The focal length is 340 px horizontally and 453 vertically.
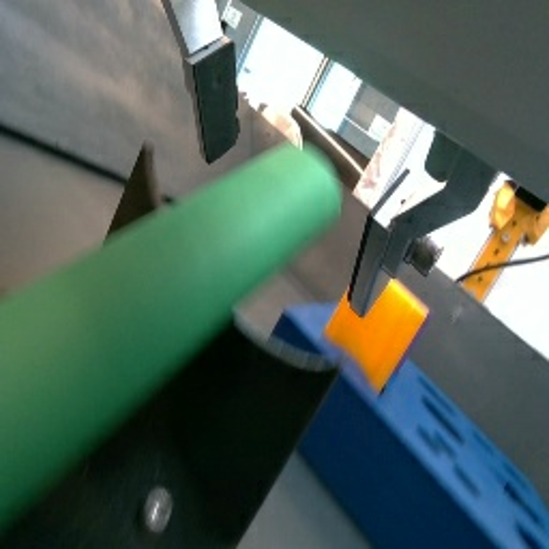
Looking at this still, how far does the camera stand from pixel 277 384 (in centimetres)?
12.2

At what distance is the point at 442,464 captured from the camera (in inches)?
7.87

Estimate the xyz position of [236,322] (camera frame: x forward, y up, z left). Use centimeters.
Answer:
(13.1, -1.4, 1.2)

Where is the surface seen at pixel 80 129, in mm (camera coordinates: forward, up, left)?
(315, 103, 178)

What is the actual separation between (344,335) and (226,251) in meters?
0.146

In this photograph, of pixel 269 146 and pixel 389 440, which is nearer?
pixel 389 440

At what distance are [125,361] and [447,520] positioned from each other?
0.179 meters

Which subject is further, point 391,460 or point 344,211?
point 344,211

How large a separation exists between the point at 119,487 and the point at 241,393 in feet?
0.157

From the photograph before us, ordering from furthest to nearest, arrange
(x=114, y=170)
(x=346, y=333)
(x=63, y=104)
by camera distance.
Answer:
(x=114, y=170) > (x=63, y=104) > (x=346, y=333)

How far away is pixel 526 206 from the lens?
501 millimetres

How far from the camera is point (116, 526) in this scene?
104mm

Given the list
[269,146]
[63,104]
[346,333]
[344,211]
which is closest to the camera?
[346,333]

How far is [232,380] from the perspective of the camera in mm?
130

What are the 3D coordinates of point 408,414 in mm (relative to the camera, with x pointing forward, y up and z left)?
(226, -72, -95)

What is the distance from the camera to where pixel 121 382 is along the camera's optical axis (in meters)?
0.089

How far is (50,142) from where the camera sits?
288 mm

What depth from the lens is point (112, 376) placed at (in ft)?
0.287

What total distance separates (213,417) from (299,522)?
0.245ft

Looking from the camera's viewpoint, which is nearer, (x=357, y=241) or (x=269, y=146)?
(x=357, y=241)

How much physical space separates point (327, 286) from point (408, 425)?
0.347 m

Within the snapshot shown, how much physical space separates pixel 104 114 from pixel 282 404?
321 mm

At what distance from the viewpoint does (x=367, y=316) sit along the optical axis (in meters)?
0.236
